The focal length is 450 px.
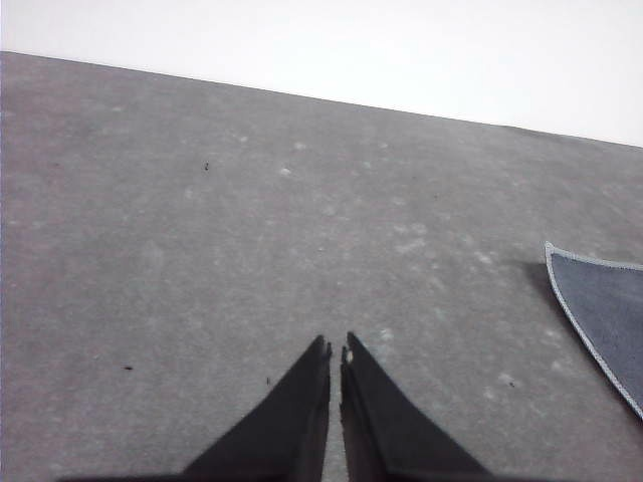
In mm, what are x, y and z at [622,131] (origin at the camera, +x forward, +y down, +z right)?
(790, -188, 496)

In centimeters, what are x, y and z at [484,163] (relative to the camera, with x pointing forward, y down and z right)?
(60.2, -10.2, 19.8)

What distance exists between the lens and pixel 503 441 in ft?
0.814

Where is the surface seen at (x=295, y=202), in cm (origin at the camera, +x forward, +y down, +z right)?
(42.5, -3.5, -3.6)

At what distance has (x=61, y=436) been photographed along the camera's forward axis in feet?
0.675

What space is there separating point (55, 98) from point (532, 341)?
0.549 meters

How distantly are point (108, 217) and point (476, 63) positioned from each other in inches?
22.90

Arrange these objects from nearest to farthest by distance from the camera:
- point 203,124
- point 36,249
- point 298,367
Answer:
point 298,367 < point 36,249 < point 203,124

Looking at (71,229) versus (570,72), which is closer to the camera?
(71,229)

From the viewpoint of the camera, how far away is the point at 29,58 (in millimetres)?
621

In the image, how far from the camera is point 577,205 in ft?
1.771

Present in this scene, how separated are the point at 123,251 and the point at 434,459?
0.980ft

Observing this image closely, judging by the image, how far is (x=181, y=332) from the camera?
0.884 ft

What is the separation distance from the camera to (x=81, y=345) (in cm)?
24.9

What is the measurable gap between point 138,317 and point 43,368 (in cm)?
5.4

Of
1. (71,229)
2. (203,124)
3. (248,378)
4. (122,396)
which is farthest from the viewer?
(203,124)

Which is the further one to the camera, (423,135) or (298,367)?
(423,135)

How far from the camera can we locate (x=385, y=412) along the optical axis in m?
0.085

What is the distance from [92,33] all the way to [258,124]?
0.279 metres

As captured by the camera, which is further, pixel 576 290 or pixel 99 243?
pixel 576 290

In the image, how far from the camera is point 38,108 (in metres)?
0.492

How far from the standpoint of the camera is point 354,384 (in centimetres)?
9.7

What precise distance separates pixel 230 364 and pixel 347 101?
0.548 m
